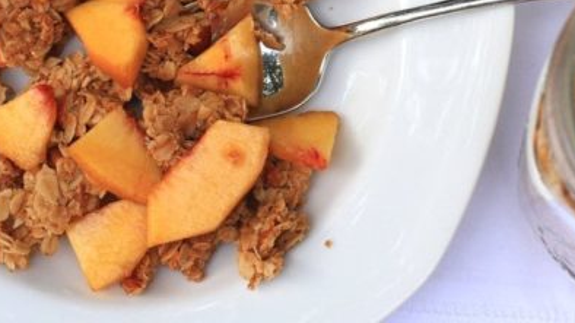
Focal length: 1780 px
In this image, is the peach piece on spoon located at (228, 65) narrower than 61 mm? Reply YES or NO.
YES.
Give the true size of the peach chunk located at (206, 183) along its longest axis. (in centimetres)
Roughly 4.7 cm.
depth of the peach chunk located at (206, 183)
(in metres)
That's 0.524 m.
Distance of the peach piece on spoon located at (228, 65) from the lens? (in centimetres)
54.0 cm from the camera.
